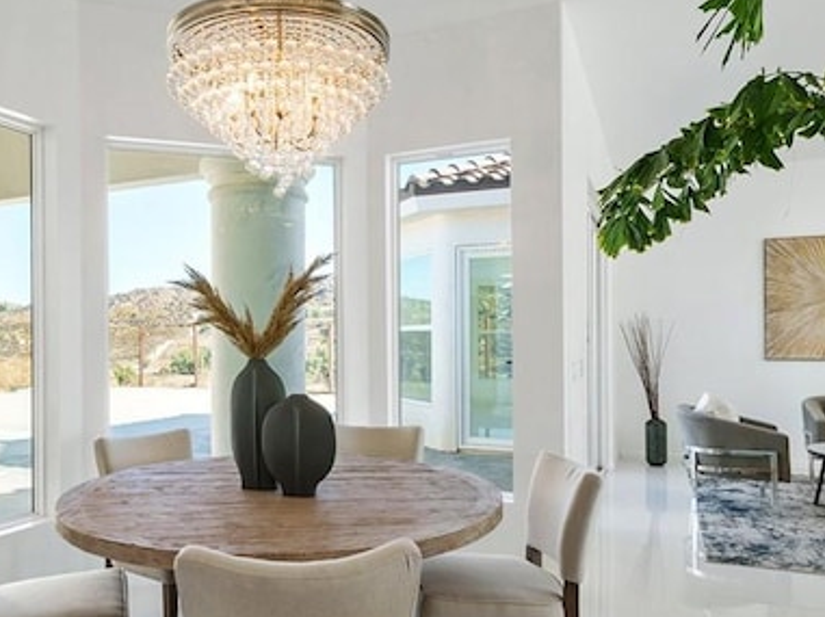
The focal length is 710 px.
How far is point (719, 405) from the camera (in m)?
5.789
